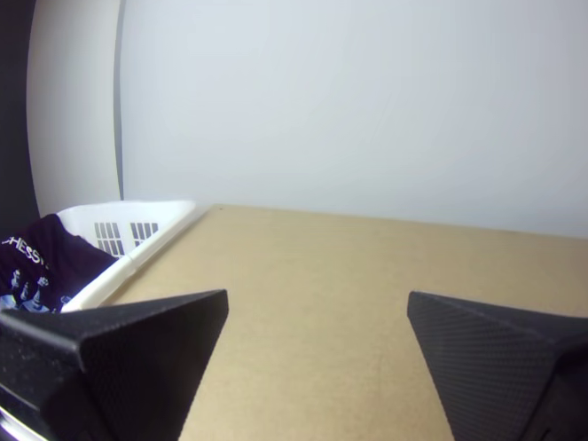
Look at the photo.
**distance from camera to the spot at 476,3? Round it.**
43 cm.

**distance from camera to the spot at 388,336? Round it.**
25 cm.

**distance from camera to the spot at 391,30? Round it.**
50 cm.

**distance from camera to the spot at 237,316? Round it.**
27 cm.

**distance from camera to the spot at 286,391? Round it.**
20 cm.

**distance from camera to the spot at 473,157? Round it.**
56 cm.

